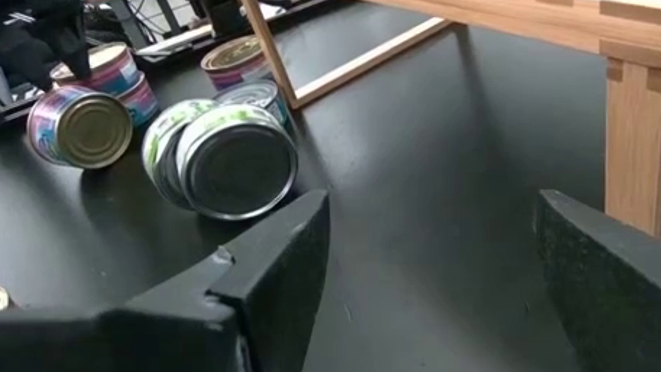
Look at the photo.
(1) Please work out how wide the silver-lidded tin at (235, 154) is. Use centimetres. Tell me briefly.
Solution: Approximately 8.6 centimetres.
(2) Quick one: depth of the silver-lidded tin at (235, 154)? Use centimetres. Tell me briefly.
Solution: 33.7 centimetres from the camera.
